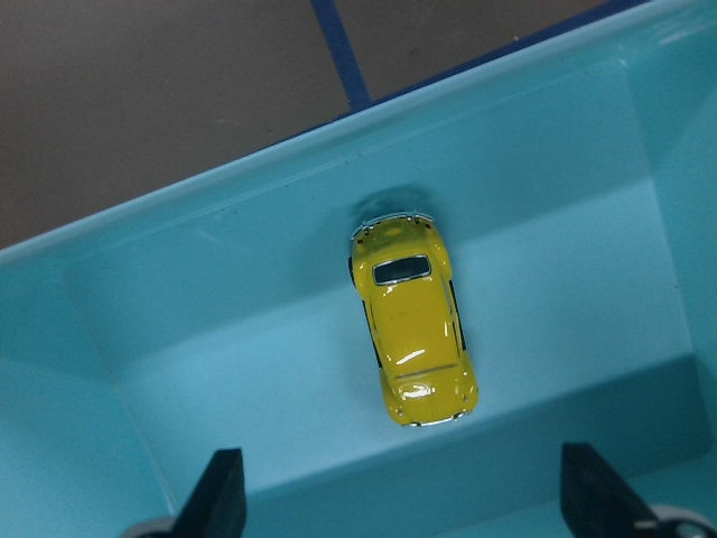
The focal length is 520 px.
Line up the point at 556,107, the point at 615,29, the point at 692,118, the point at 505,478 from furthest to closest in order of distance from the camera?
the point at 505,478 → the point at 556,107 → the point at 692,118 → the point at 615,29

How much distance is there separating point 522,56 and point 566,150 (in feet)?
0.326

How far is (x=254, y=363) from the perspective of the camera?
0.911 ft

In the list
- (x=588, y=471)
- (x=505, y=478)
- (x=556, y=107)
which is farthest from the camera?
(x=505, y=478)

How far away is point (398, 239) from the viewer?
0.763ft

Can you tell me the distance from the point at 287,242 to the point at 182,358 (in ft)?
0.285

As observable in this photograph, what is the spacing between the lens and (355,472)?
0.292m

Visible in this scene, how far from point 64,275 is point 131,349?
0.167ft

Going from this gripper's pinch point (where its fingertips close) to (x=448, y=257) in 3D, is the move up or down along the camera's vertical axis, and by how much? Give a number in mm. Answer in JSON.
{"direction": "up", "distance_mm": 64}

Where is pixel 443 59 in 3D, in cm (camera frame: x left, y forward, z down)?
(-3.6, 24.2, -9.6)

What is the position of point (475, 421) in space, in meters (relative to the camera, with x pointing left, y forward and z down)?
(-0.060, 0.283, 0.085)

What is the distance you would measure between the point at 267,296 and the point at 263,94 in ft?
0.327

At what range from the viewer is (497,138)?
9.66 inches

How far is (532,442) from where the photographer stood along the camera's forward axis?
0.285 m

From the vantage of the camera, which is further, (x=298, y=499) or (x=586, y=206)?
(x=298, y=499)

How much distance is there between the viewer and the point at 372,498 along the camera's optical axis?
0.969 feet

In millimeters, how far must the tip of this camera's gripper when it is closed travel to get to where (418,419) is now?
100

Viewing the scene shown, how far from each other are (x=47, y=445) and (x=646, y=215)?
301 millimetres

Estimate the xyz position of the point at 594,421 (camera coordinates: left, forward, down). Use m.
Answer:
(-0.124, 0.281, 0.085)

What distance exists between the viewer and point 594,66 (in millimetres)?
236

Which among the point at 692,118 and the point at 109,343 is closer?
the point at 692,118

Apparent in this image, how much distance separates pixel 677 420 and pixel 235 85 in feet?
0.949

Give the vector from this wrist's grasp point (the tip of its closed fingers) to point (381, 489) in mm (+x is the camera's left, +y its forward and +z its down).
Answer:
(2, 134, 67)

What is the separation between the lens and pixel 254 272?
26.4 centimetres

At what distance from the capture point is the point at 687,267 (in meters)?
0.251

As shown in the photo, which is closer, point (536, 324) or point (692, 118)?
point (692, 118)

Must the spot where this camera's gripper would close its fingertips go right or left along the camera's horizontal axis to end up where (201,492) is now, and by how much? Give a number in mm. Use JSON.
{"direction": "left", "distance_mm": 49}
